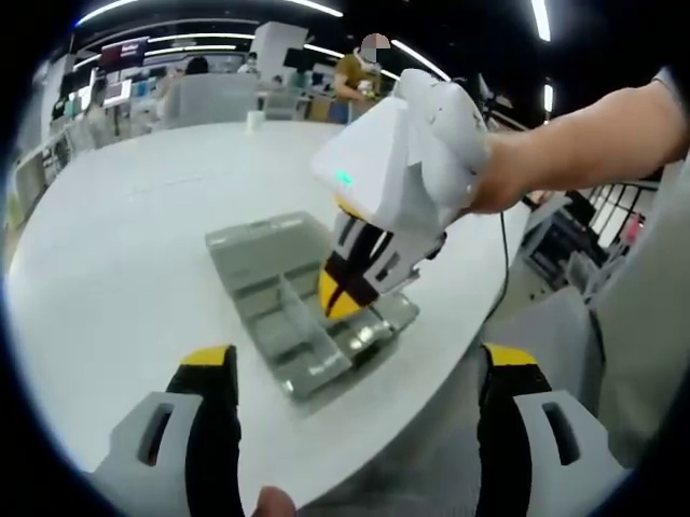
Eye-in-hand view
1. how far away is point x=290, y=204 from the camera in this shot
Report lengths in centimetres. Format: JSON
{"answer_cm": 41.7}
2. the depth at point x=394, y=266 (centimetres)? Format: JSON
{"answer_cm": 16.2}
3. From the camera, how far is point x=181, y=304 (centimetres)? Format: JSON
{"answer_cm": 20.2}
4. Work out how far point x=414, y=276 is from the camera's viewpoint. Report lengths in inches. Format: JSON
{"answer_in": 6.4}
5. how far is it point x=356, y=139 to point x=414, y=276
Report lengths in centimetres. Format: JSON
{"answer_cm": 10.7}
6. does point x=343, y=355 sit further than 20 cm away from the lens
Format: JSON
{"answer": false}
